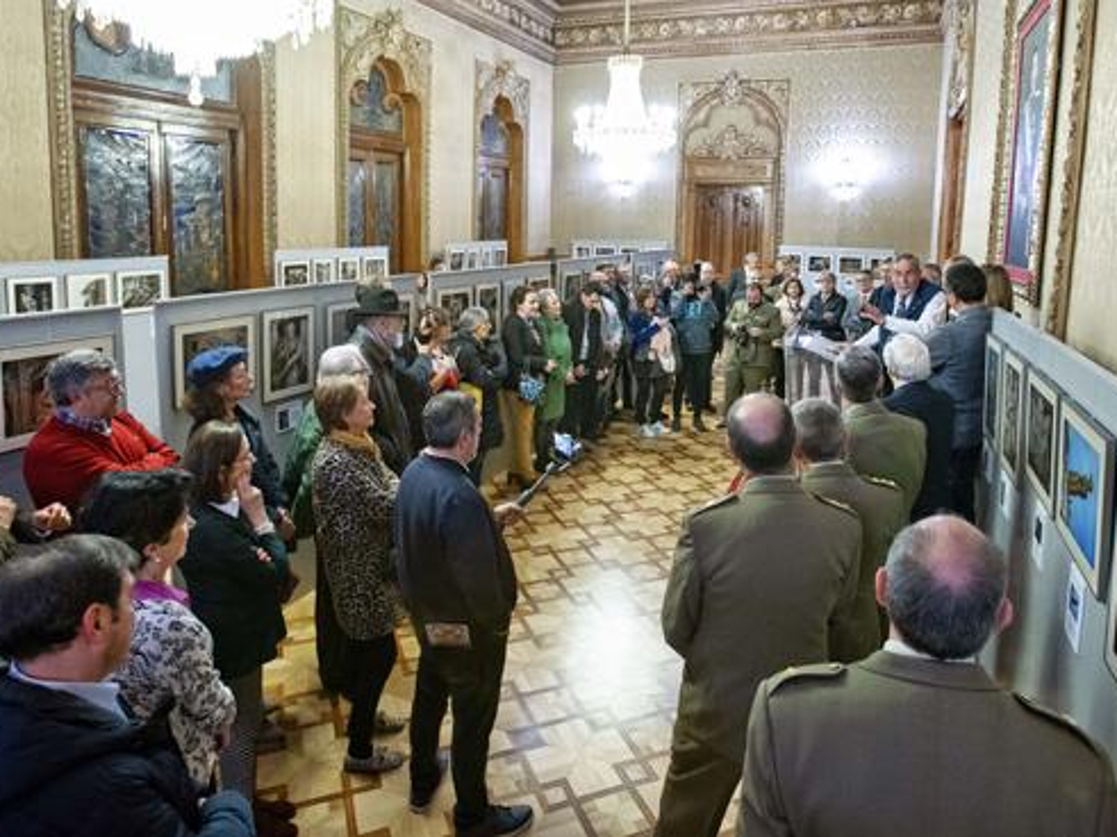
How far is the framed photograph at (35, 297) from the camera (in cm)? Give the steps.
Edges: (7, 295), (59, 295)
Real size ≈ 37.4 cm
Apparent size = 59 - 7 = 52 px
Focal length ≈ 920 px
Depth = focal length · real size / apparent size = 920 · 37.4 / 52 = 661.7 cm
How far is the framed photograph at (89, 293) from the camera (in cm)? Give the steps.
Edges: (67, 290), (113, 290)
Real size ≈ 35.1 cm
Apparent size = 113 - 67 = 46 px
Depth = focal length · real size / apparent size = 920 · 35.1 / 46 = 702.0 cm
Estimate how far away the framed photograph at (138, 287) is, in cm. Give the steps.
Edges: (118, 290), (166, 291)
Real size ≈ 38.6 cm
Apparent size = √((166 - 118)² + (291 - 290)²) = 48 px
Depth = focal length · real size / apparent size = 920 · 38.6 / 48 = 739.8 cm
